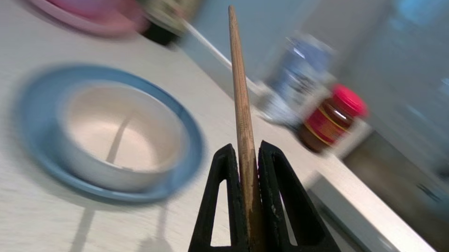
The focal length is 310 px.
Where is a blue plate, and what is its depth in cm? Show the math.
Location: (45, 91)
Endpoints: (19, 99), (198, 167)
Size in the image = √((198 - 19)² + (167 - 99)²) = 191 px
Physical size ≈ 19.2 cm
Distance from the camera = focal length · physical size / size in the image = 310 · 19.2 / 191 = 31.2 cm
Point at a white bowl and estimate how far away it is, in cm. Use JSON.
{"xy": [124, 146], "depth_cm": 34.5}
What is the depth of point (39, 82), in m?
0.32
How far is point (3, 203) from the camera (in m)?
0.24
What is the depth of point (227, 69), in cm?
57.1
